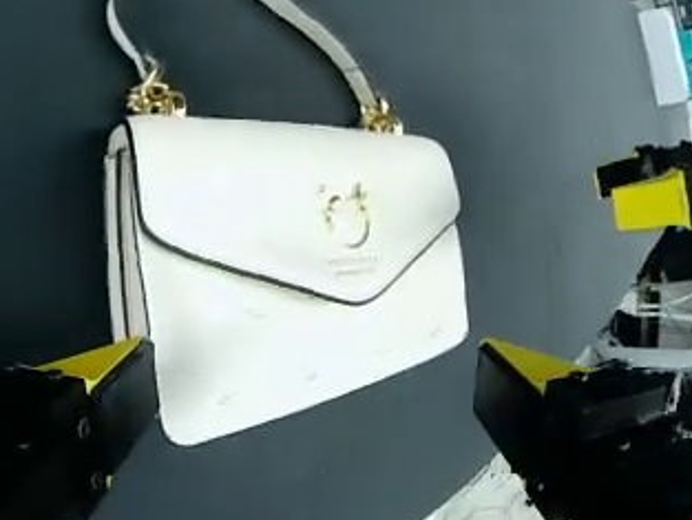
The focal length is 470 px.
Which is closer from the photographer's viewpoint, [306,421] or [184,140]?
[184,140]

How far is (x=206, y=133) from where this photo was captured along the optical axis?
0.186 metres

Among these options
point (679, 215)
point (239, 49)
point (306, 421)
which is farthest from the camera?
point (306, 421)

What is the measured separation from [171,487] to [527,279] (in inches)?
15.56

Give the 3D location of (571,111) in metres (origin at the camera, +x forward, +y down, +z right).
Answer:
(0.585, -0.197, 0.323)

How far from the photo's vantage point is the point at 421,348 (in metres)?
0.267

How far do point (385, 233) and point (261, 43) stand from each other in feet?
0.439

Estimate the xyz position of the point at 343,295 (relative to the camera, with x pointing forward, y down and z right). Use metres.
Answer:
(0.220, 0.017, -0.001)

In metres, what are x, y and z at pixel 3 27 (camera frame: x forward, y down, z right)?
(0.154, -0.102, -0.160)

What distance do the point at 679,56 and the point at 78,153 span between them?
173.8 centimetres

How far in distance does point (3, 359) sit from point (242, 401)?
0.112 meters

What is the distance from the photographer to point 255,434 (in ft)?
0.851

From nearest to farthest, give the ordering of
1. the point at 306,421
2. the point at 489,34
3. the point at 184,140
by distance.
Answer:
the point at 184,140
the point at 306,421
the point at 489,34

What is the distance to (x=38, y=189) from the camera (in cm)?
17.6

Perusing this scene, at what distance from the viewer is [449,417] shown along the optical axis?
39.0 centimetres

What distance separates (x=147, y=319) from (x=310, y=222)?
0.086 m

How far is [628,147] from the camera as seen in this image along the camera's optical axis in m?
0.823

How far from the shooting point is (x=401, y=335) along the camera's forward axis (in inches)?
10.05

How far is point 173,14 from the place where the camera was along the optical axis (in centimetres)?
21.3

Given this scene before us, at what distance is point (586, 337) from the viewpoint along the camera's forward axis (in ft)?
2.072

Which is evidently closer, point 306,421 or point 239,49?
point 239,49

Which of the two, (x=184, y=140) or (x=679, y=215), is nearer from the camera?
(x=184, y=140)

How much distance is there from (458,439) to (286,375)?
0.263m
